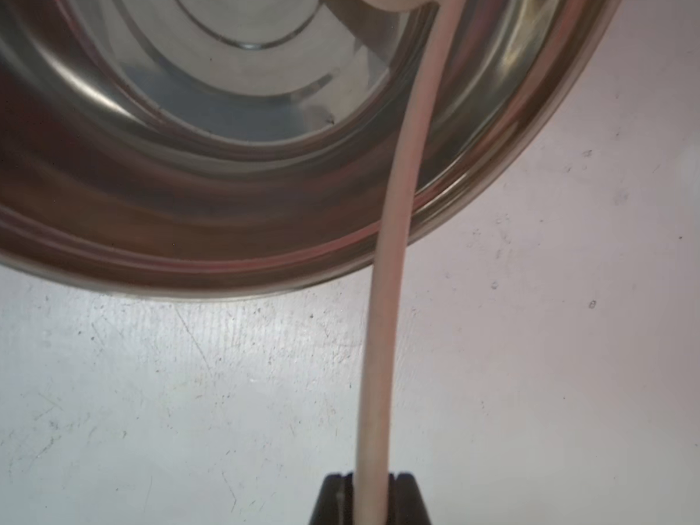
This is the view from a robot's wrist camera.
The spot at pixel x=285, y=496 vs the spot at pixel x=404, y=65: is the first one nearer the camera? (yes/no)
Answer: No
Camera-to-spot at pixel x=161, y=453 range? In mm, please.
Answer: 284mm
From this vantage point, how far off is the spot at pixel x=597, y=182? In mm, please.
Answer: 247mm
Is the distance from the camera to the spot at pixel x=270, y=2 smaller than the distance from the camera to the spot at pixel x=563, y=160? (yes/no)
Answer: Yes
Distance of the spot at pixel x=404, y=65 relative to the spot at pixel x=618, y=351? In mm, please.
Answer: 249mm
